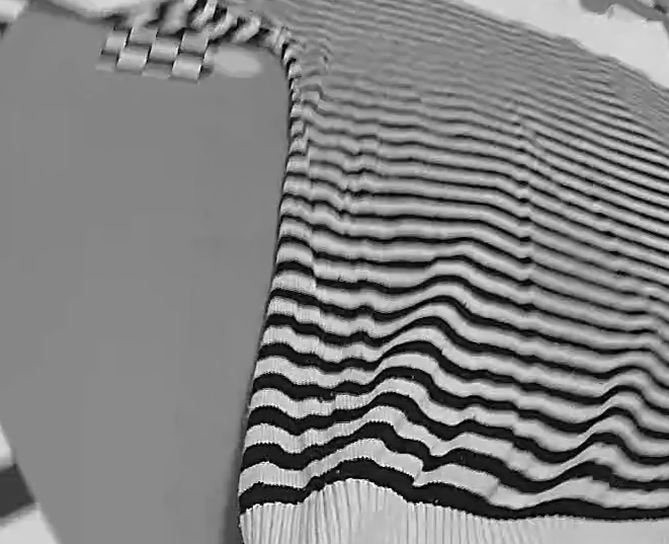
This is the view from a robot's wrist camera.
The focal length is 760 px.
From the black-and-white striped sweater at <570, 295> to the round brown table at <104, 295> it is 19 centimeters.
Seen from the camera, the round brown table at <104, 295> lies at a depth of 25 centimeters.
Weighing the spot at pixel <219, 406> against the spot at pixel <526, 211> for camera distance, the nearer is the spot at pixel <219, 406>.
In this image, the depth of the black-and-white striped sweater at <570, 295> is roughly 32 centimeters.
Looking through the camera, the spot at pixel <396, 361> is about 26 centimeters away.
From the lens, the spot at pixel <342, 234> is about 30 centimeters away.
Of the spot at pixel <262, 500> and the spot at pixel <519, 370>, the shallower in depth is the spot at pixel <262, 500>.
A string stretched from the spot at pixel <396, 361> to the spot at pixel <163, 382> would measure 8 centimeters.
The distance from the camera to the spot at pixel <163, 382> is 23 centimeters.
